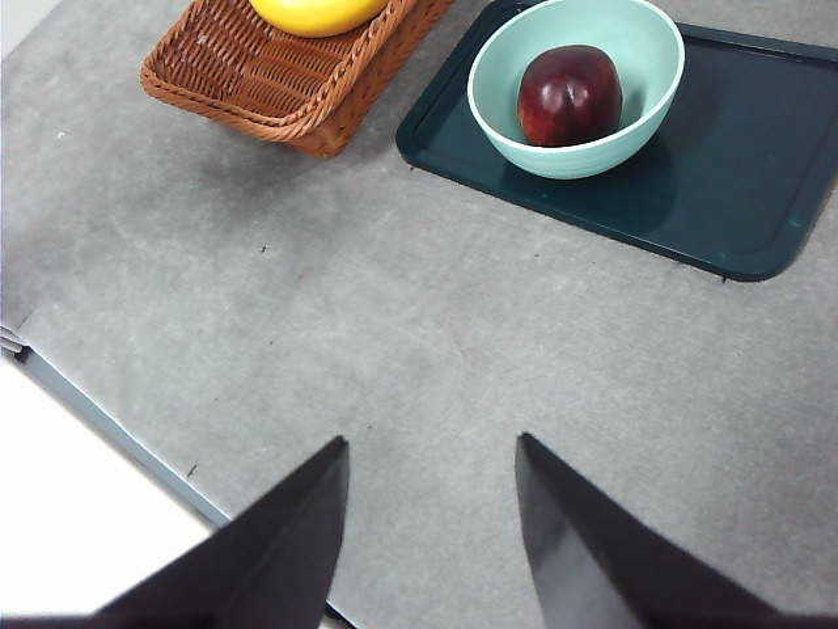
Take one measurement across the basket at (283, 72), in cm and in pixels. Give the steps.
Real size ~ 19.0 cm
Edge pixels: (140, 78), (390, 78)
Size in the image = 390 - 140 = 250 px
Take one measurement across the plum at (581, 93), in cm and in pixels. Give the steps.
Real size ~ 5.8 cm
Edge pixels: (517, 105), (620, 86)
Size in the image = sqrt((620 - 517)**2 + (105 - 86)**2) = 105 px
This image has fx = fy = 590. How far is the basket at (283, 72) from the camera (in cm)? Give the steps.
Distance = focal length * real size / size in the image = 590 * 19.0 / 250 = 44.8 cm
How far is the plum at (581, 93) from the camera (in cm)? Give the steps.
Distance = focal length * real size / size in the image = 590 * 5.8 / 105 = 32.6 cm
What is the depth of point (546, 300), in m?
0.346
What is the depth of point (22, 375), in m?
0.449
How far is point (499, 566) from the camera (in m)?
0.292
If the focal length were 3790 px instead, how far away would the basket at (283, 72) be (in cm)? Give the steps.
Distance = focal length * real size / size in the image = 3790 * 19.0 / 250 = 288.0 cm
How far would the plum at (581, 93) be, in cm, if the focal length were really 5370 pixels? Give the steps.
Distance = focal length * real size / size in the image = 5370 * 5.8 / 105 = 296.6 cm
